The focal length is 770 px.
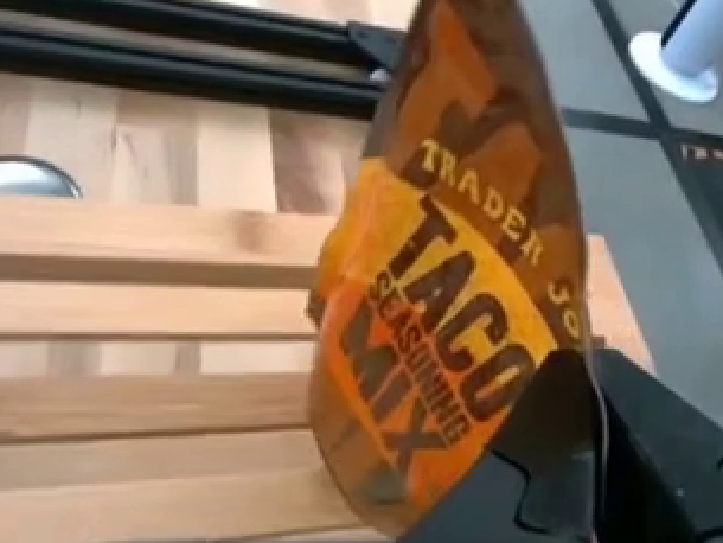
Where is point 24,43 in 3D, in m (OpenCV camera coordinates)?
(-0.186, -0.129, 0.473)

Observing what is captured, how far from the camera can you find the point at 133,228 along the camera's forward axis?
0.228m

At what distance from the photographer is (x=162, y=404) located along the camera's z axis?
0.649ft

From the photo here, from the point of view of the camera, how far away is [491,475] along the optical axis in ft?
0.223

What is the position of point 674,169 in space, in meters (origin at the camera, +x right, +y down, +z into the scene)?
(0.757, -0.248, 1.776)

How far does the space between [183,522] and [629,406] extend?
129 millimetres

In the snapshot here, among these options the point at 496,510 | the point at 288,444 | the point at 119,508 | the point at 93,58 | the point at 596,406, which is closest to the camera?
the point at 496,510

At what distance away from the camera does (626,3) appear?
2.204 m

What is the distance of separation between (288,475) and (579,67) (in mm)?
1905

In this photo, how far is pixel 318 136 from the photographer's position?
51.4 centimetres

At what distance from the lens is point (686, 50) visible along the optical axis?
196.3cm

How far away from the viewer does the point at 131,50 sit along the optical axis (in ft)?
1.623

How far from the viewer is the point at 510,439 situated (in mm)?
75

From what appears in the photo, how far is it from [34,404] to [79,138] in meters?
0.303

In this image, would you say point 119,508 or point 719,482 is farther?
point 119,508

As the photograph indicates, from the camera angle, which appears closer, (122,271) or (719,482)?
(719,482)

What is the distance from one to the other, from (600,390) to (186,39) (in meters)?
0.490

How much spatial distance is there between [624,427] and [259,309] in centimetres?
15.4

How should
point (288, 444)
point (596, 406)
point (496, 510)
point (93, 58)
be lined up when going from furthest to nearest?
point (93, 58)
point (288, 444)
point (596, 406)
point (496, 510)

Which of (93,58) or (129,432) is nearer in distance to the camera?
(129,432)

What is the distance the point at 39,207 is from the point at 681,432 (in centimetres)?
19.5

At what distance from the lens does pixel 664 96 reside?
1959mm

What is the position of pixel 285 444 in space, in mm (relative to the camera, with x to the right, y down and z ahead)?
(-18, 44, 205)
